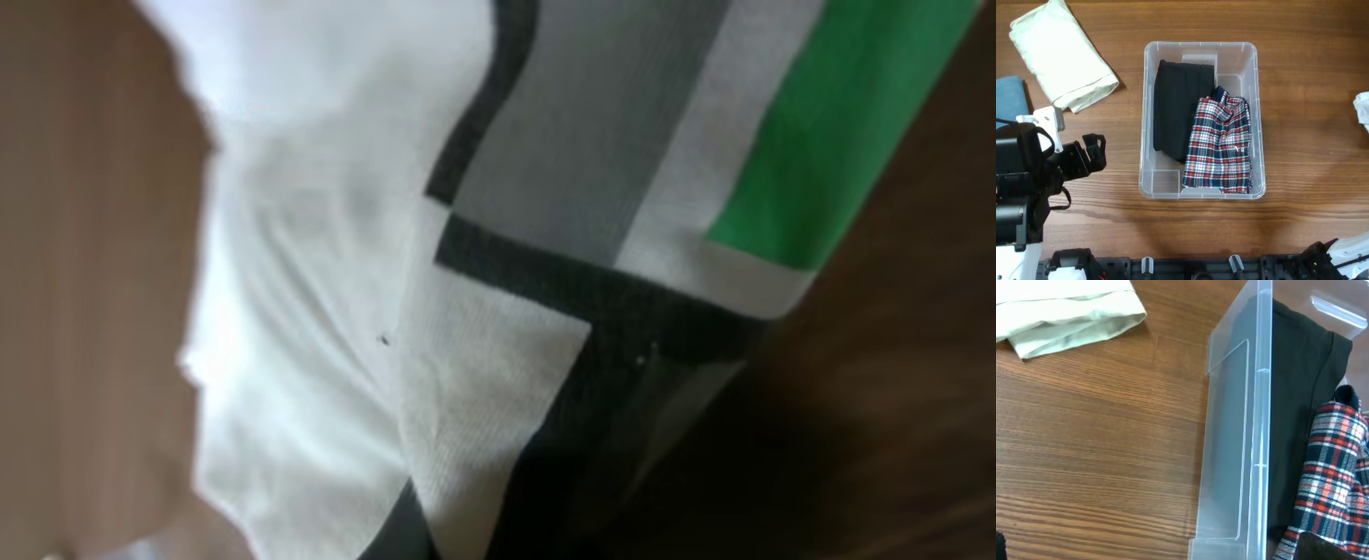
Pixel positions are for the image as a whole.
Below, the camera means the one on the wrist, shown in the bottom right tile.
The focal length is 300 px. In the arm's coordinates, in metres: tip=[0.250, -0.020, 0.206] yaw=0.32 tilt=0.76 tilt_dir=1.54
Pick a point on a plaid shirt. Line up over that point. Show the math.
Plaid shirt: at (1355, 486)
Going straight down, the gripper lands at: (1083, 524)
Error right in the image: about 0.299 m
Error up in the image: about 0.042 m
Image right, in the arm's axes = (cos(yaw), sin(yaw)) = (cos(0.32), sin(0.32)) = (0.949, 0.315)
Image up, in the arm's axes = (-sin(yaw), cos(yaw)) = (-0.315, 0.949)
Move = error right * image right + error up * image up = 0.299 * (0.949, 0.315) + 0.042 * (-0.315, 0.949) = (0.271, 0.134) m
Target = tip + move = (0.250, -0.020) + (0.271, 0.134) = (0.521, 0.114) m
Length of the move = sqrt(0.271^2 + 0.134^2) = 0.302 m
Lined up already (within 0.02 m)? 0.302 >= 0.02, so no
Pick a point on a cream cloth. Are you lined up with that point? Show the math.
Cream cloth: at (1046, 307)
Going straight down, the gripper lands at: (1083, 524)
Error right in the image: about -0.053 m
Error up in the image: about 0.207 m
Image right, in the arm's axes = (cos(yaw), sin(yaw)) = (cos(0.32), sin(0.32)) = (0.949, 0.315)
Image up, in the arm's axes = (-sin(yaw), cos(yaw)) = (-0.315, 0.949)
Move = error right * image right + error up * image up = -0.053 * (0.949, 0.315) + 0.207 * (-0.315, 0.949) = (-0.116, 0.180) m
Target = tip + move = (0.250, -0.020) + (-0.116, 0.180) = (0.134, 0.160) m
Length of the move = sqrt((-0.116)^2 + 0.180^2) = 0.214 m
Lined up (within 0.02 m)? 0.214 >= 0.02, so no
